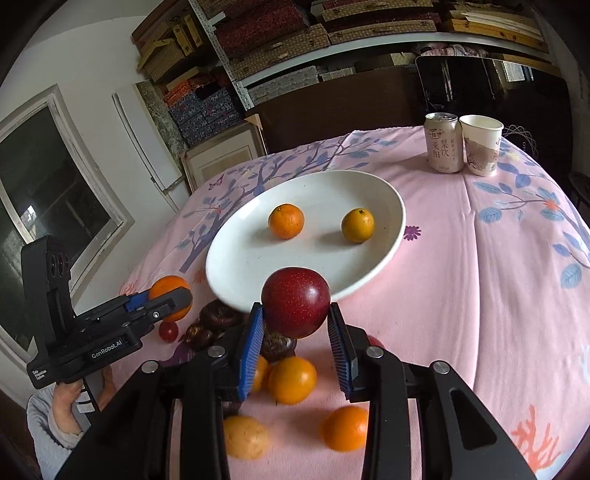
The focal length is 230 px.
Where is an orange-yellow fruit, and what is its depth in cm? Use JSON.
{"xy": [285, 220], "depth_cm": 28.0}
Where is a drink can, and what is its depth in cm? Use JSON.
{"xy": [443, 132], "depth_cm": 24.6}
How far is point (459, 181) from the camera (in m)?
0.263
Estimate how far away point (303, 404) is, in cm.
15.5
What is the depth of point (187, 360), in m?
0.226
